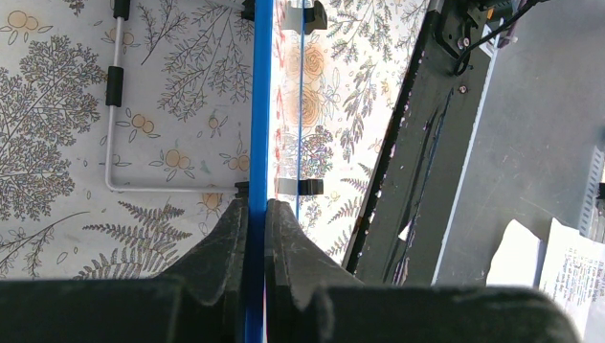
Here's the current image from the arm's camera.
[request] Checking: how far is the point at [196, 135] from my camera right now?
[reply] Around 12.2 inches.
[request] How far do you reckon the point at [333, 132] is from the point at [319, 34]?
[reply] Around 3.6 inches.
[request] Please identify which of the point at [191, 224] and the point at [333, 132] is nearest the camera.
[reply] The point at [191, 224].
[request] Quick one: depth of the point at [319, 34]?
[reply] Around 14.9 inches.
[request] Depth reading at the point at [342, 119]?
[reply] Around 15.7 inches.
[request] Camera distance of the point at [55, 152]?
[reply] Around 9.9 inches.
